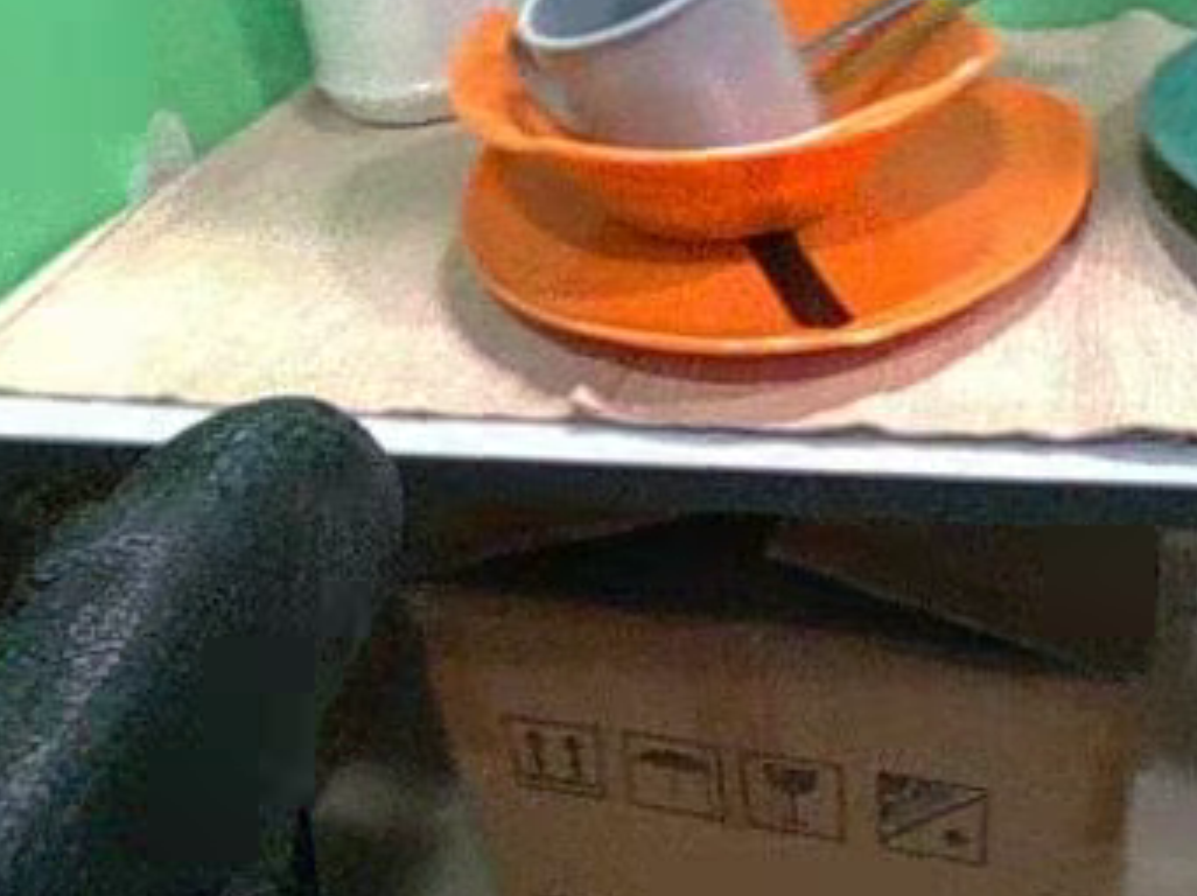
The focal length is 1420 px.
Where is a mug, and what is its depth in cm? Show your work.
Pixel: (656, 43)
Edge pixels: (535, 97), (776, 2)
Size in the image = sqrt((776 - 535)**2 + (97 - 2)**2) = 259 px
Real size ~ 8.1 cm
Distance from the camera = focal length * real size / size in the image = 1420 * 8.1 / 259 = 44.4 cm
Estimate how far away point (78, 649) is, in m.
0.067
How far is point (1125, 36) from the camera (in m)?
0.608
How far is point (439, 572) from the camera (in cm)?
64.1
